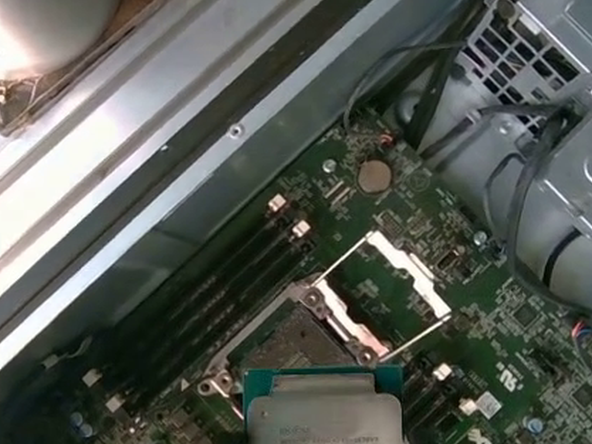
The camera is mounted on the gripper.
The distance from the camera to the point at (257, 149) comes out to 268 mm.
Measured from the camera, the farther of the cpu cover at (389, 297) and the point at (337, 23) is the cpu cover at (389, 297).
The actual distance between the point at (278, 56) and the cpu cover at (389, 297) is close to 183 mm.
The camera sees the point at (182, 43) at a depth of 381 mm.
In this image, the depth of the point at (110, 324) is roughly 335 mm.
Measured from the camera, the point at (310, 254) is 341 mm away.
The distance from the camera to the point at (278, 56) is 199 mm.
